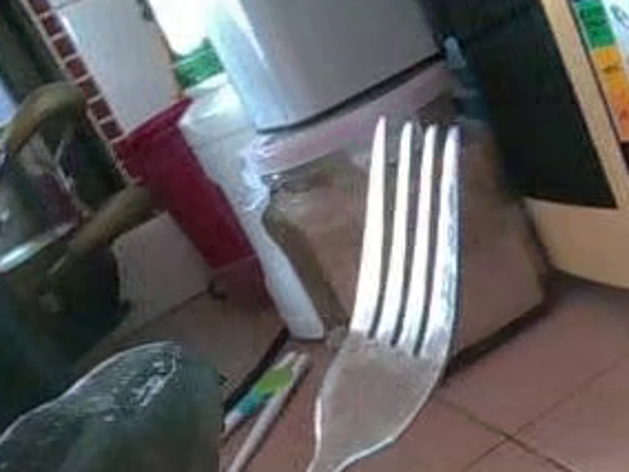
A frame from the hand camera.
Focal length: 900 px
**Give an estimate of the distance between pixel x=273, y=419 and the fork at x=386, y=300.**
Approximately 36.5 cm

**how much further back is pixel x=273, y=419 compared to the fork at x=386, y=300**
Approximately 35.1 cm

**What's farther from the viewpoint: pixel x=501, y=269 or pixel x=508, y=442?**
Pixel x=501, y=269

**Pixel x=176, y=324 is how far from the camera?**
Approximately 78.1 cm

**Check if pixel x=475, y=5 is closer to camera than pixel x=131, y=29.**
Yep

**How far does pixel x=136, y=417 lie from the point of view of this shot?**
Approximately 8.2 cm

